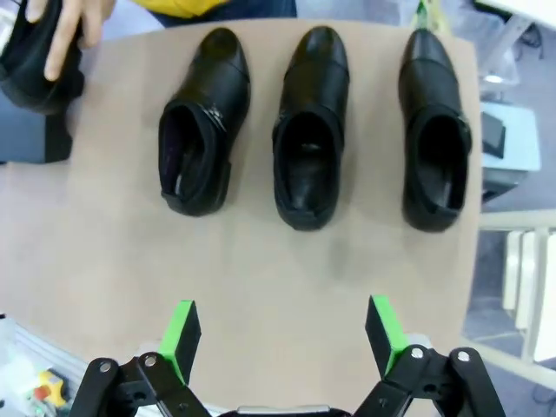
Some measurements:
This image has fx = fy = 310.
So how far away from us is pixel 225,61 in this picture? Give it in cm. 39.2 centimeters.
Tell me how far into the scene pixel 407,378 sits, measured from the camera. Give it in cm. 8.0 centimeters.
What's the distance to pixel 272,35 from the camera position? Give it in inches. 16.4 inches.
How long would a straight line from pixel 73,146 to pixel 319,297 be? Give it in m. 0.489 meters.
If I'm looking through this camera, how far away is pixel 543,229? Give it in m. 0.543 meters.
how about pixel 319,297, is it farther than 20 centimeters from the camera Yes.
